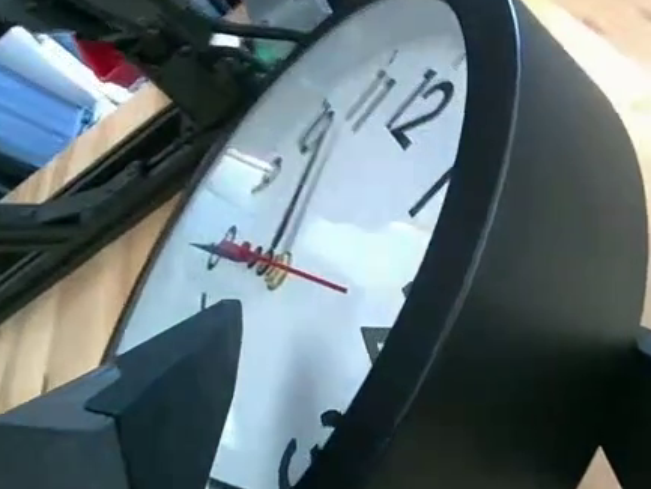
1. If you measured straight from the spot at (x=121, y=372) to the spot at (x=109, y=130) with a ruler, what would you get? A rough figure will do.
41 centimetres.
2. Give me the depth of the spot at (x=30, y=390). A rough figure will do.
31 centimetres.
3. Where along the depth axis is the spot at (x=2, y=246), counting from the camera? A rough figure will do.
32 centimetres.
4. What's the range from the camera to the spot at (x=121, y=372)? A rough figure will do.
7 centimetres.
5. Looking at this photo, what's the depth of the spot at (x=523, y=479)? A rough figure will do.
7 centimetres.
